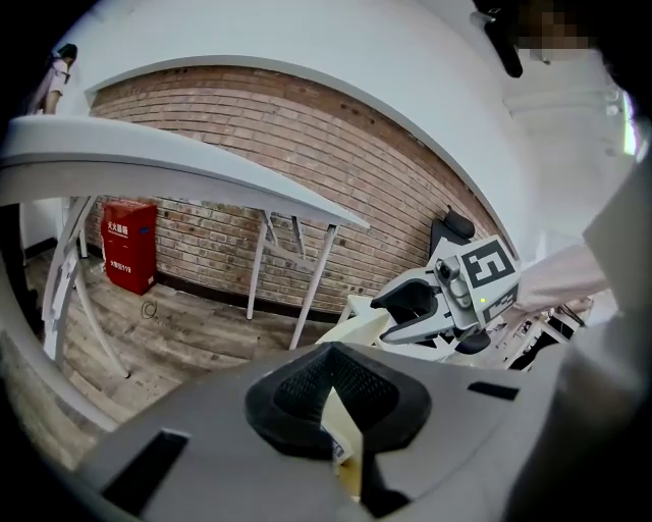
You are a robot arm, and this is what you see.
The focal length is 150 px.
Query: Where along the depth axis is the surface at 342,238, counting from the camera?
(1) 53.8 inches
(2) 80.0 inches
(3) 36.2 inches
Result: (3)
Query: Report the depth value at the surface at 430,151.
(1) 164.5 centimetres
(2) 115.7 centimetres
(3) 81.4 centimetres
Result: (3)
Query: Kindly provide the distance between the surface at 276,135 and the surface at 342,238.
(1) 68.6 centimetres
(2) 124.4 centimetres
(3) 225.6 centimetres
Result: (1)
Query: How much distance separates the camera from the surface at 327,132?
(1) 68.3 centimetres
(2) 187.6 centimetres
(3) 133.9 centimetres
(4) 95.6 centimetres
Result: (1)
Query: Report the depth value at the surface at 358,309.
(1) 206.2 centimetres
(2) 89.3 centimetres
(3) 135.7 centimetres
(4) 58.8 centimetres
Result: (4)
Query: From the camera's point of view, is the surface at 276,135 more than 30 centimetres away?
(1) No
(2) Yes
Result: (2)
